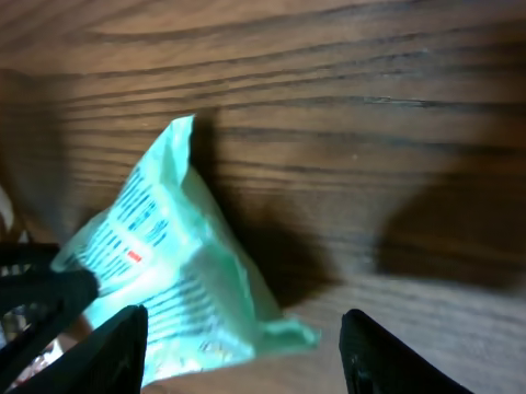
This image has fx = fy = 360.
Prompt: Please state the horizontal and vertical adjustment that aligns the gripper's axis with the teal packet at (163, 255).
[a] right: 29 millimetres / up: 1 millimetre [b] left: 29 millimetres / up: 1 millimetre
Response: b

Prompt: Estimate the distance from the camera to the teal packet at (163, 255).
[a] 124 millimetres [b] 263 millimetres
Response: a

